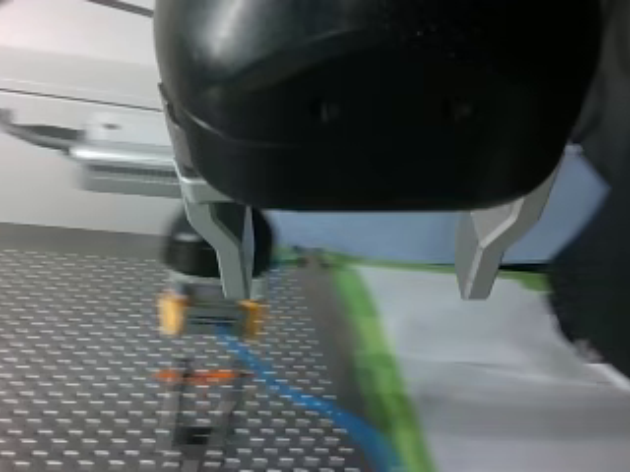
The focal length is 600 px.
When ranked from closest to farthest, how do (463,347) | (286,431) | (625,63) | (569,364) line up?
(286,431), (463,347), (569,364), (625,63)

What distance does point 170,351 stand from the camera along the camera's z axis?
20.83 inches

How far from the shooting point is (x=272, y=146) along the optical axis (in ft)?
0.274

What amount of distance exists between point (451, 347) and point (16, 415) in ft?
1.363

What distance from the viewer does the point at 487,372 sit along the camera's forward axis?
0.611 m

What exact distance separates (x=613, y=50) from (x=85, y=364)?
98.7 centimetres

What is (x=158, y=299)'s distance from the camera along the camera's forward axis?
598mm

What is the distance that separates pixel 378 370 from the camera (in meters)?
0.564

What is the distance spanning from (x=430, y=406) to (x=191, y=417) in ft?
0.699

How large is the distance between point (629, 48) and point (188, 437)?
3.331ft

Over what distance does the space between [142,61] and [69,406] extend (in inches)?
38.62

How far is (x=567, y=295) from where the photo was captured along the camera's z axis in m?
0.786

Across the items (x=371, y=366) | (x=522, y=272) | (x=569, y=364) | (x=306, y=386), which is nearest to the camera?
(x=306, y=386)

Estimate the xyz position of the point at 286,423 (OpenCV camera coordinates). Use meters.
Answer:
(-0.023, 0.151, 0.475)

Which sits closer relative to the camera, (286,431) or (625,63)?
(286,431)

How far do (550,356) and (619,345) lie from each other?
0.281 ft

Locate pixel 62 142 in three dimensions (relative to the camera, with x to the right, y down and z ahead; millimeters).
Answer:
(-114, -42, 272)

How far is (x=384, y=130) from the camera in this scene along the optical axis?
82 millimetres

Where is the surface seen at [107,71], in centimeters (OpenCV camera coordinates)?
(-40.6, -32.1, 118.3)

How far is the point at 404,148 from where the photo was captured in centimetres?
8.5

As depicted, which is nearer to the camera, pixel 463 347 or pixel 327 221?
pixel 463 347

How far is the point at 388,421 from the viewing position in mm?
502

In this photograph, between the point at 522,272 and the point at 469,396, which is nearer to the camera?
the point at 469,396
